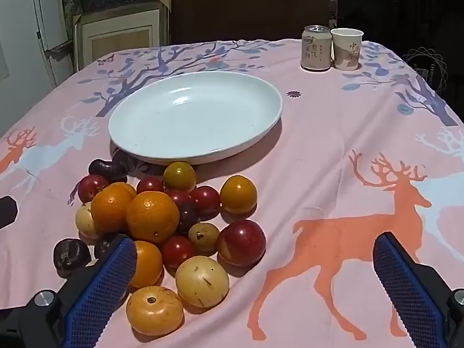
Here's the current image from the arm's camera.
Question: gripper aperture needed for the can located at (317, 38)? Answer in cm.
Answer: It's about 6.2 centimeters across.

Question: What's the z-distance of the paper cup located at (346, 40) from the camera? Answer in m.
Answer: Roughly 0.565 meters.

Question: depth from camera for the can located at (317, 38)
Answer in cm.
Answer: I'd say 56.4 centimeters.

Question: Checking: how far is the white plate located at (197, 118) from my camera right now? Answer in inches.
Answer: I'd say 17.5 inches.

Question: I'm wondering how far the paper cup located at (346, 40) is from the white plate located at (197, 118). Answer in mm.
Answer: About 354 millimeters apart.

